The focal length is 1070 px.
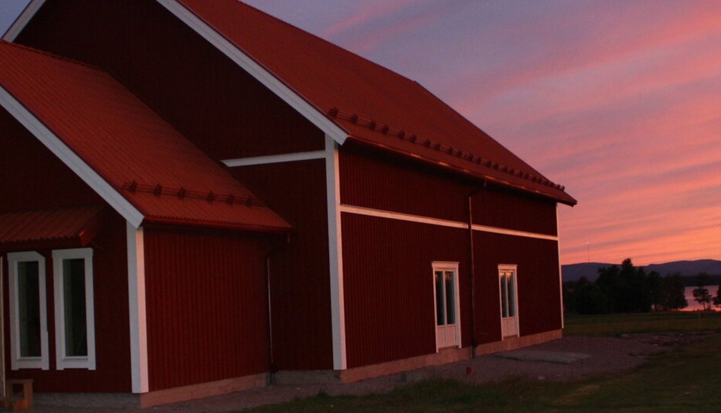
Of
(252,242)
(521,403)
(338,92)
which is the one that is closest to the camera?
(521,403)

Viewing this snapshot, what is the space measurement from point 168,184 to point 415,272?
783 centimetres

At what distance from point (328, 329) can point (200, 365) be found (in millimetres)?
3087

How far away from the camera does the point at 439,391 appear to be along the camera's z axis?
1905cm

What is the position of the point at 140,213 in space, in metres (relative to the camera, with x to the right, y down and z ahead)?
(-3.56, 0.12, 17.35)

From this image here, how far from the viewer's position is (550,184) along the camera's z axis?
3890 cm

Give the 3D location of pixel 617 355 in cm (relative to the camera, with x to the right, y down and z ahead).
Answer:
(717, 417, 2993)

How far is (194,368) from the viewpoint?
19258 millimetres

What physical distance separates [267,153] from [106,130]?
3.40m

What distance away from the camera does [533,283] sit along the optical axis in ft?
116

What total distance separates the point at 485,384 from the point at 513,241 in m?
13.4

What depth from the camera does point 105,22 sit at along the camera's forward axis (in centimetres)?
2425

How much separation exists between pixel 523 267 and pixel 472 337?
6.39 m

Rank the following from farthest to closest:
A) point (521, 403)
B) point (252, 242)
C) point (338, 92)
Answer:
point (338, 92), point (252, 242), point (521, 403)

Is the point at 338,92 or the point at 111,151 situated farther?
the point at 338,92

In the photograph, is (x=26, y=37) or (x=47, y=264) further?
(x=26, y=37)

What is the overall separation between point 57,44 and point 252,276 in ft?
26.0

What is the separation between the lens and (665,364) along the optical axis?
26.4 m

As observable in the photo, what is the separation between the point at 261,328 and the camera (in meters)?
21.6

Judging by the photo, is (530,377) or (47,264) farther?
(530,377)

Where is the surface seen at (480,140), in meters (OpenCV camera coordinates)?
(4.25, -2.35, 37.67)

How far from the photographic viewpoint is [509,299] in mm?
32565

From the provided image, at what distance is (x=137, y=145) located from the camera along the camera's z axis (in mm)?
20738
